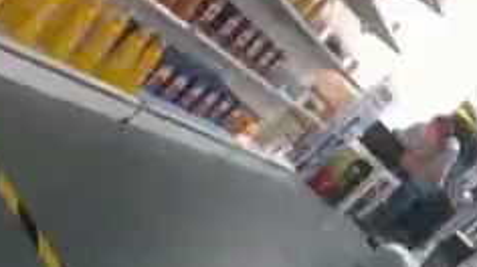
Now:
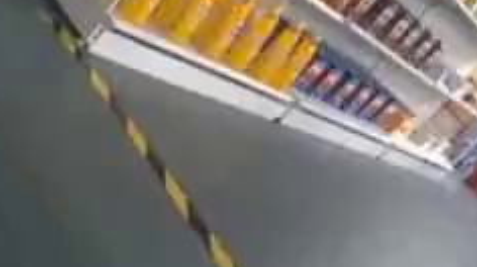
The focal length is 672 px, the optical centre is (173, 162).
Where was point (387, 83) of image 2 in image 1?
[233, 89]
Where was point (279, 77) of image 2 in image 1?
[126, 80]
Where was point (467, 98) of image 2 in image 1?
[308, 105]
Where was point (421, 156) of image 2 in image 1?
[265, 158]
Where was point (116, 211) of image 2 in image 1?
out of view
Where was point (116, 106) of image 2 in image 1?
out of view
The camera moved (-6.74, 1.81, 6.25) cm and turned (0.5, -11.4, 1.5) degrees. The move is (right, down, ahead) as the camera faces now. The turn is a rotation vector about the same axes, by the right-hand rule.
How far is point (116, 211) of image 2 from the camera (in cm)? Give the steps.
Same point in image 1: out of view, so can't triangulate
Depth: about 120.9 cm
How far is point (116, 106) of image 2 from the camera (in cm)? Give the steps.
Same point in image 1: out of view, so can't triangulate
Depth: about 160.8 cm
